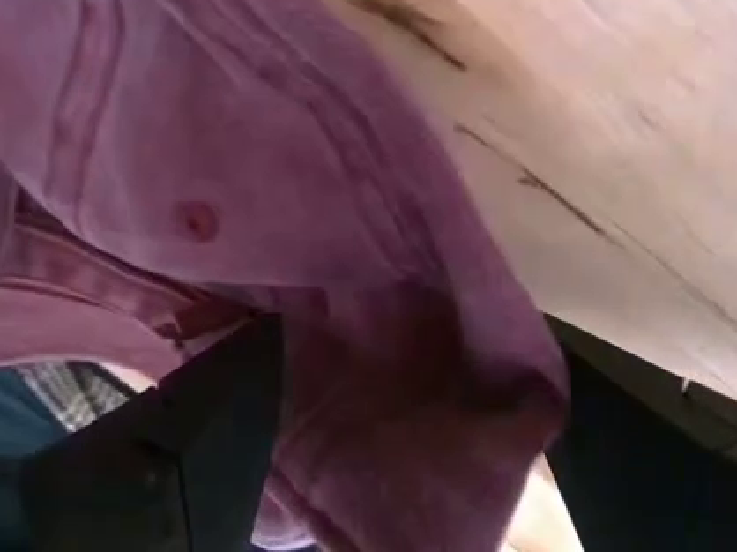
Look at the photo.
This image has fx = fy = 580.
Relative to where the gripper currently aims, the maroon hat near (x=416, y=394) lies 0.0 inches right and 0.3 inches down.
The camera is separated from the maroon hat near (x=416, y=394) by 4.2 inches.
